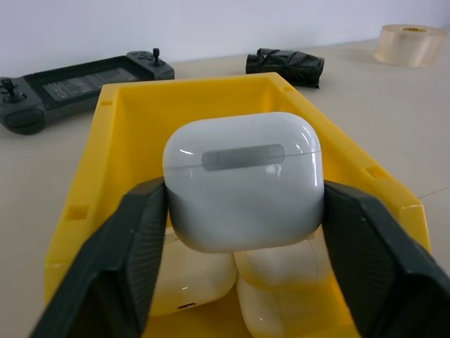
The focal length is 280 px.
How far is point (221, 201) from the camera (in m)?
0.089
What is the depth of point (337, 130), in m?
0.147
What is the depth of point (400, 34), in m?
0.516
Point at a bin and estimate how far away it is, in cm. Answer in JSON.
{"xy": [110, 163], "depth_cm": 12.9}
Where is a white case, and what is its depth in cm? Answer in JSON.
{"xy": [244, 177], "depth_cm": 8.9}
